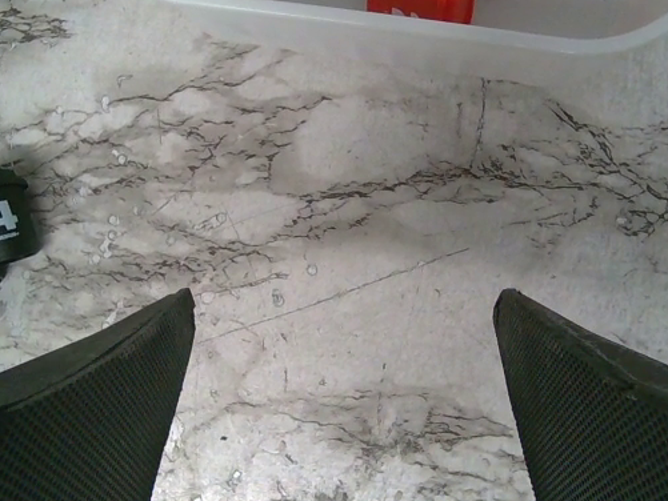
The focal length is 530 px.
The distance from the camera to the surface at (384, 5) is 23.4 cm.
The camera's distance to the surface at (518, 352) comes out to 12.7 cm.
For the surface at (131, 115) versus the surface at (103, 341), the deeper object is the surface at (131, 115).
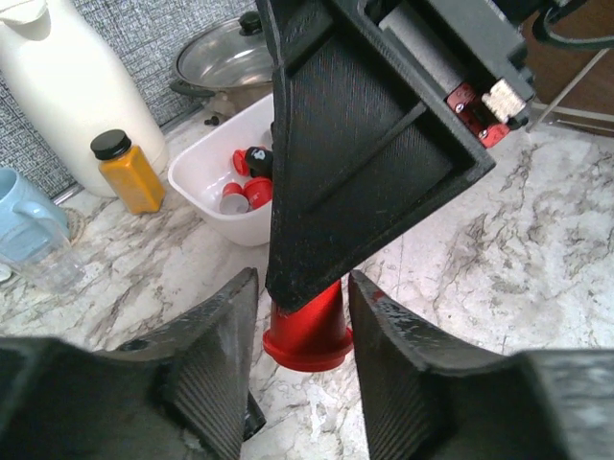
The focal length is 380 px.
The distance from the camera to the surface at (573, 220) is 38.6 cm.
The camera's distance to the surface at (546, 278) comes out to 35.0 cm.
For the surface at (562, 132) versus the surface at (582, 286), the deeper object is the surface at (562, 132).
